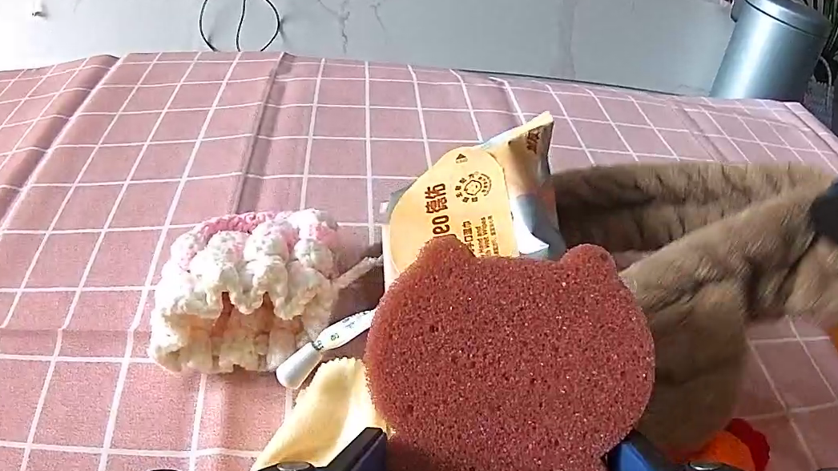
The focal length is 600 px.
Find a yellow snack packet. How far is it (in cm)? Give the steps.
Pixel: (470, 205)
Edge pixels: (388, 215), (551, 184)
Size in pixels = √((551 − 388)² + (215 − 184)²) = 166 px
Physical size ≈ 6.4 cm
Distance from the camera = focal length × physical size / size in pixels = 600 × 6.4 / 166 = 23.1 cm
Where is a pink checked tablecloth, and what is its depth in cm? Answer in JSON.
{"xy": [62, 245], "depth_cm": 25.5}
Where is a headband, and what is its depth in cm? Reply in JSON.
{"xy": [727, 261], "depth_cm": 17.8}
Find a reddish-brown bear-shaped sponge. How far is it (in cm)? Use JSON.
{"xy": [502, 373], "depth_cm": 13.2}
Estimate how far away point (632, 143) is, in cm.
43.1
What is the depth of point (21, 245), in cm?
24.7
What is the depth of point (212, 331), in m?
0.208
